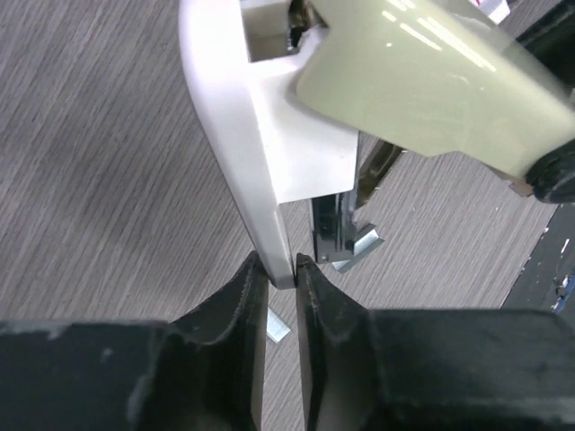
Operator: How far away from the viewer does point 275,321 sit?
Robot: Roughly 0.216 m from the viewpoint.
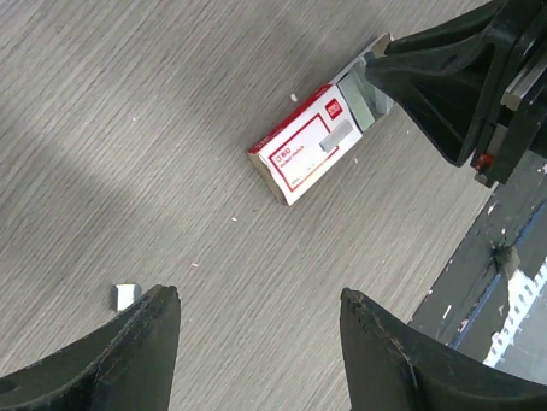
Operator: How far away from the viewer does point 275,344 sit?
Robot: Roughly 0.302 m from the viewpoint.
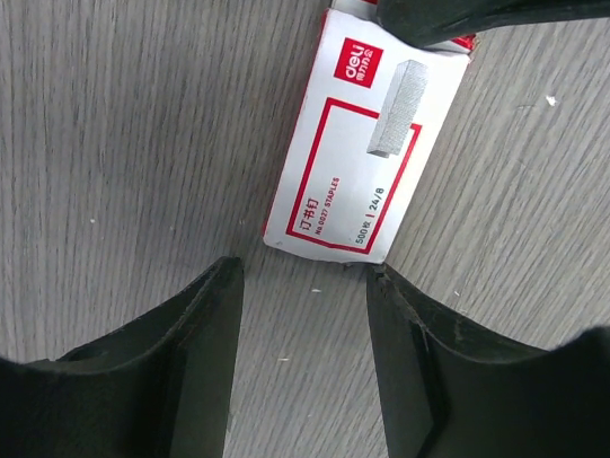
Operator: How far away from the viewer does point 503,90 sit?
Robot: Roughly 0.123 m from the viewpoint.
